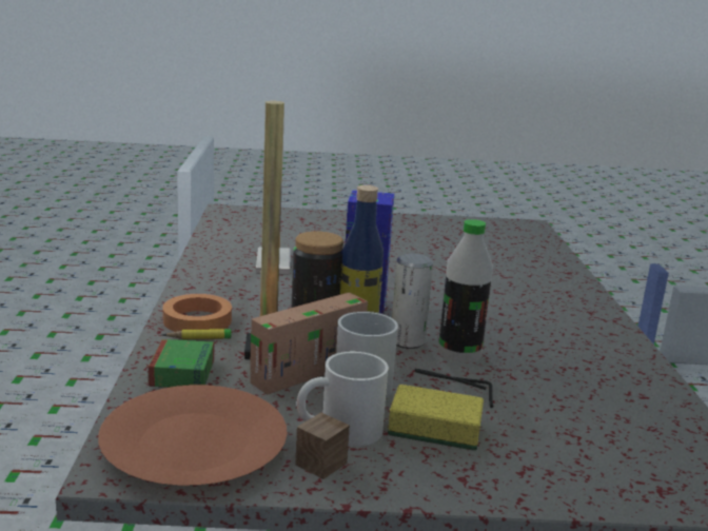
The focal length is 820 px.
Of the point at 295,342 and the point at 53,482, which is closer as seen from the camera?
the point at 295,342

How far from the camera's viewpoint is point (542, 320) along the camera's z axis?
1.348 m

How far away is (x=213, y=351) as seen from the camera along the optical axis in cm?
112.2

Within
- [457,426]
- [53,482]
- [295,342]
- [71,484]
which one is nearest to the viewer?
[71,484]

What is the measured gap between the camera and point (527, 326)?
132.4 centimetres

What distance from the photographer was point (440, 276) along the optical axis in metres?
1.515

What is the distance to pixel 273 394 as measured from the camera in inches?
41.64

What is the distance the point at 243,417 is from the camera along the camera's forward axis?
0.983 meters

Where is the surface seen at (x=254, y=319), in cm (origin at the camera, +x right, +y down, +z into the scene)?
(-12.8, 7.0, 104.7)

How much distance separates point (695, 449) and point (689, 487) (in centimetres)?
9.0

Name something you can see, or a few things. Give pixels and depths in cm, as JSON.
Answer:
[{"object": "block", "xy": [321, 445], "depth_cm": 87.7}, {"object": "marker", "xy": [200, 334], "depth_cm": 119.0}, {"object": "sponge", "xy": [435, 416], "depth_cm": 96.3}, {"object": "box", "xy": [297, 341], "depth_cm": 106.3}]

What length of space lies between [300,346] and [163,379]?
184 millimetres

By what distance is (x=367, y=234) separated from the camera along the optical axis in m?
1.176

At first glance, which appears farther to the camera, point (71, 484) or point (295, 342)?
point (295, 342)

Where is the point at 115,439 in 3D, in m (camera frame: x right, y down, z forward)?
(-0.269, 0.197, 0.908)

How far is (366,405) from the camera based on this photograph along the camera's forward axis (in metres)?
0.940

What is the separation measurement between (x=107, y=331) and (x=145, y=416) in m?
1.839

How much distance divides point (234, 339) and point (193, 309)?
0.124 metres
